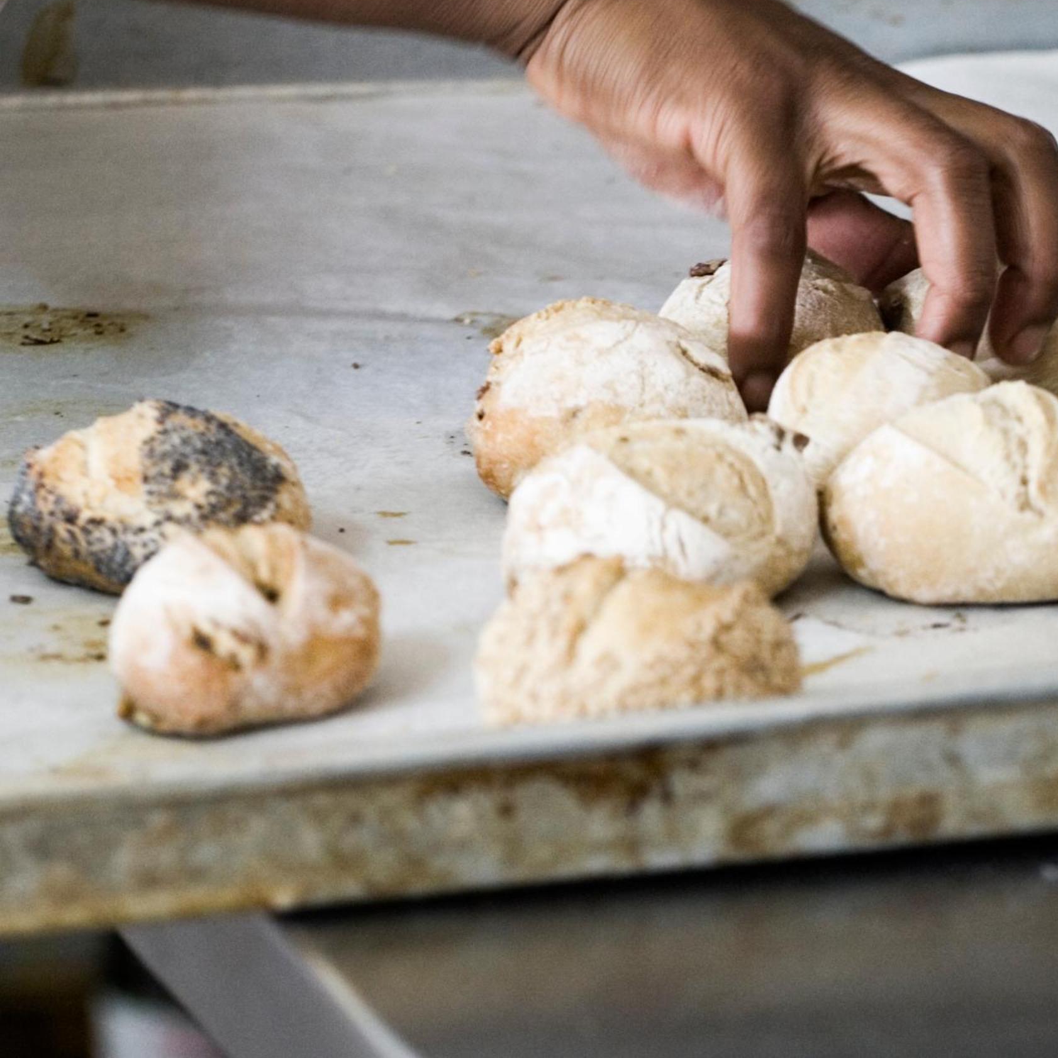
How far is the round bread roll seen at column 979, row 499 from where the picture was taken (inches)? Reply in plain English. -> The distance from the camera to the round bread roll seen at column 979, row 499 is 24.9 in.
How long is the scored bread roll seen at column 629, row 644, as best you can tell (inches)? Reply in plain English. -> The length of the scored bread roll seen at column 629, row 644 is about 2.6 in.
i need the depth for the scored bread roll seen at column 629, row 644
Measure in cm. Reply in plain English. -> In camera coordinates, the scored bread roll seen at column 629, row 644 has a depth of 54.9 cm.
